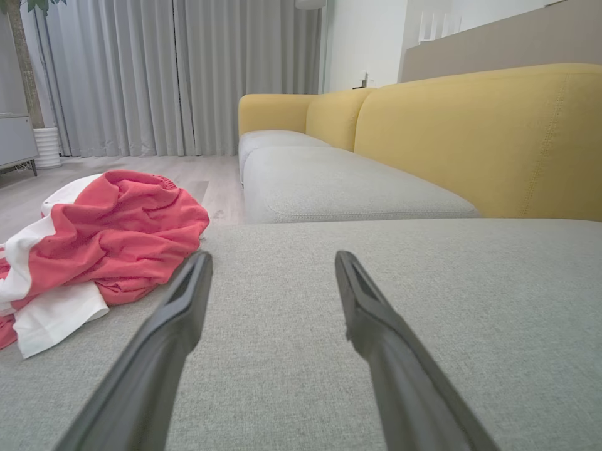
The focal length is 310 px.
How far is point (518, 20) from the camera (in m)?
1.004
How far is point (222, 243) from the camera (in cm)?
41.8
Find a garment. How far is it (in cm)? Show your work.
Location: (113, 237)
Opposite edges: (36, 222), (93, 317)
Apparent size = √((93 - 36)² + (317 - 222)²) = 111 px
True size ≈ 9.7 cm
Distance from the camera = focal length · true size / apparent size = 310 · 9.7 / 111 = 27.1 cm
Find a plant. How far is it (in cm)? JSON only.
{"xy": [29, 86], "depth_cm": 266.1}
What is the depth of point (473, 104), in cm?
83.5
